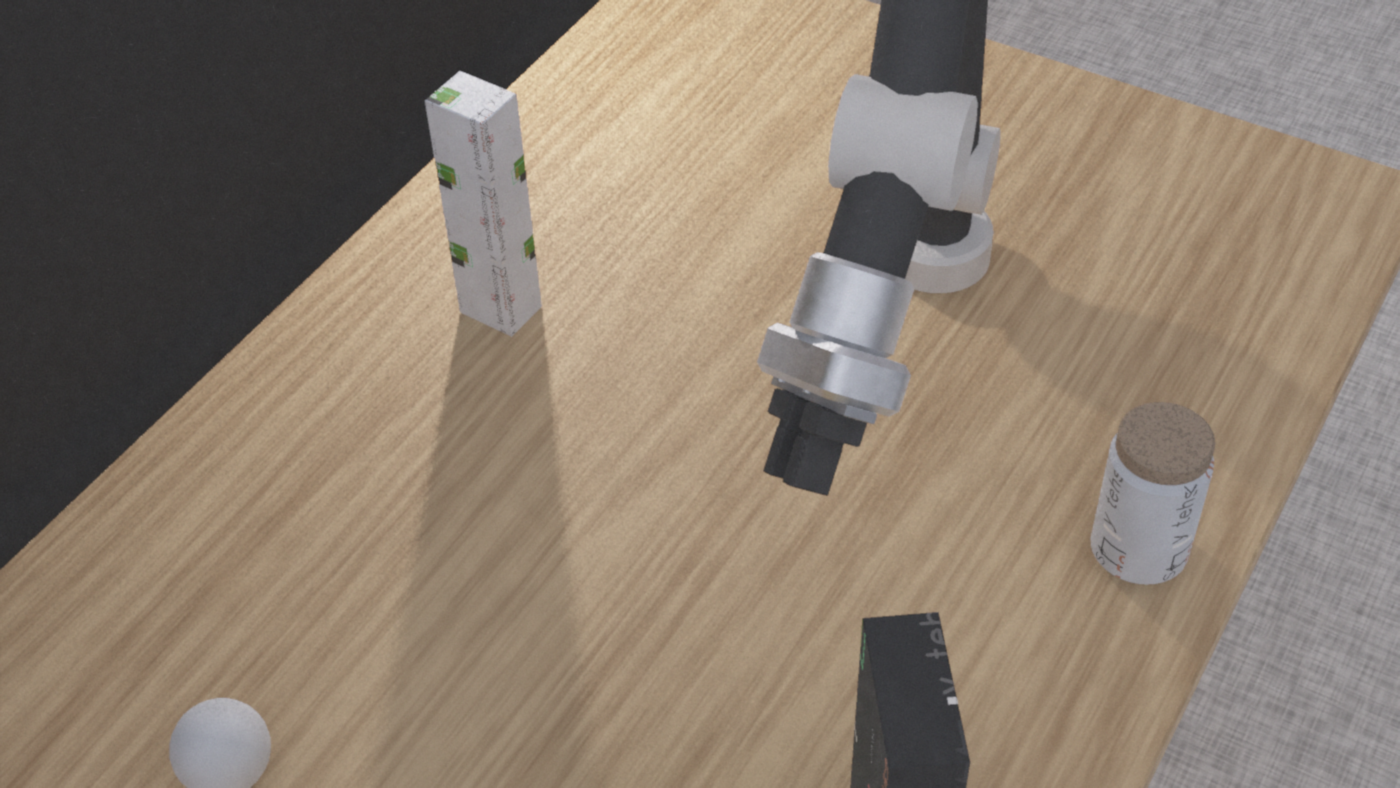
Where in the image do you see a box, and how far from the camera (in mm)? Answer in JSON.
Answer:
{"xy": [485, 201], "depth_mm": 1232}

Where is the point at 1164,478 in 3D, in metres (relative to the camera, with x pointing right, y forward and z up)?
(0.273, 1.082, -0.050)

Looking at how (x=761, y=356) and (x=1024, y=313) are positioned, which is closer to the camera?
(x=761, y=356)

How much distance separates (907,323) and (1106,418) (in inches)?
6.29

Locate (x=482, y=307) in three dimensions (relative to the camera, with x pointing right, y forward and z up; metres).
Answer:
(-0.156, 1.318, 0.062)

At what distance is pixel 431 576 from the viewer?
117.7cm

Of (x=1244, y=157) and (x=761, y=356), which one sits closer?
(x=761, y=356)

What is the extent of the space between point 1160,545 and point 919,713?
0.970 ft

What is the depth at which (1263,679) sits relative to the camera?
1974 mm

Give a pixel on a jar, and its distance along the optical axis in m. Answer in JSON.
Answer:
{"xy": [1153, 492], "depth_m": 1.091}

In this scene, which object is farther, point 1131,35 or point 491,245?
point 1131,35

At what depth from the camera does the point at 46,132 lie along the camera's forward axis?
1.13 m

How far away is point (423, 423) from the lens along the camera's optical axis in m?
1.27

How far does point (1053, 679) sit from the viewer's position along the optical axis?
43.82 inches

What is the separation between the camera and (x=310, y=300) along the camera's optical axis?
4.438 feet

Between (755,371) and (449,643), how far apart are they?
301mm

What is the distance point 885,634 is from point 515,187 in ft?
1.53

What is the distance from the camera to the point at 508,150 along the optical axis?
4.000 feet

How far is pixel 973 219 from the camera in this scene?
134.5 centimetres
